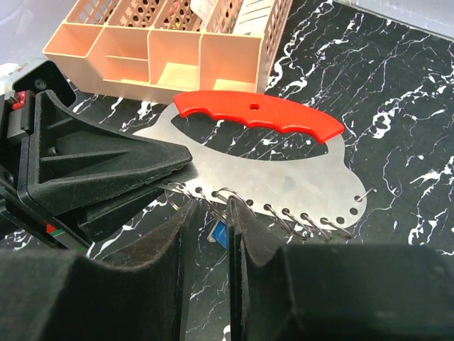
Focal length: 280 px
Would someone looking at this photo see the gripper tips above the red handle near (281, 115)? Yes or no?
No.
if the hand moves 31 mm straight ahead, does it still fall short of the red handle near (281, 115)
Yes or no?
Yes.
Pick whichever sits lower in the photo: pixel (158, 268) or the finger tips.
Pixel (158, 268).
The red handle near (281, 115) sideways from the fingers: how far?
0.044 m to the right.
